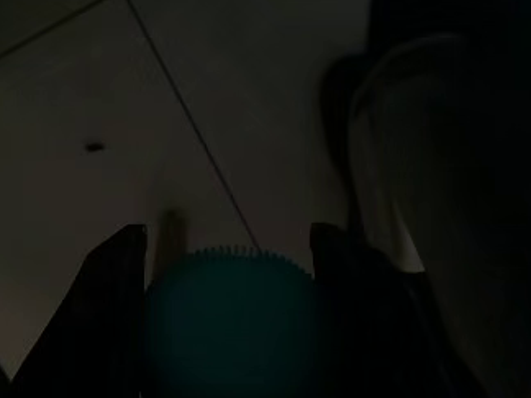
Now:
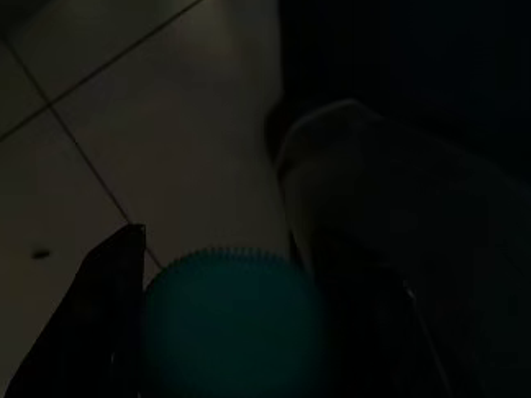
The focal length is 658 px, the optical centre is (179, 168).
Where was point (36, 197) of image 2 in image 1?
[96, 86]
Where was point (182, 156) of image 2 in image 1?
[256, 57]
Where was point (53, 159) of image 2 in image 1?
[119, 48]
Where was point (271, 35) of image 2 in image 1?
out of view
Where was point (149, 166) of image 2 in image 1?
[221, 64]
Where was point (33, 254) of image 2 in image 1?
[87, 147]
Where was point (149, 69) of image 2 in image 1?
out of view
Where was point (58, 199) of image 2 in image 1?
[119, 90]
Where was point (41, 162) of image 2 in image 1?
[106, 50]
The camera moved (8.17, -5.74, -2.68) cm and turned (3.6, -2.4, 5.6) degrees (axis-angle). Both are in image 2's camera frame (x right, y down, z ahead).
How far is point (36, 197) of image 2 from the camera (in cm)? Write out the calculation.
In image 1: (96, 86)
Lens distortion: small
Corrected for the turn = (96, 86) rotated by (-3.6, 2.4, -5.6) degrees = (119, 135)
Disparity in x = 119 - 36 = 83 px
Pixels from centre = 119 - 179 = -60 px
Depth = (focal length × move right - pixels from centre × move ahead) / disparity = (658 × 8.17 - (-60) × (-2.68)) / 83 = (5375.86 - 160.8) / 83 = 5215.06 / 83 = 62.8 cm
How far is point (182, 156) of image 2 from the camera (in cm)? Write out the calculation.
In image 1: (256, 57)
Lens distortion: small
Corrected for the turn = (256, 57) rotated by (-3.6, 2.4, -5.6) degrees = (274, 90)
Disparity in x = 274 - 182 = 92 px
Pixels from centre = 274 - 179 = 95 px
Depth = (focal length × move right - pixels from centre × move ahead) / disparity = (658 × 8.17 - 95 × (-2.68)) / 92 = (5375.86 - (-254.6)) / 92 = 5630.46 / 92 = 61.2 cm
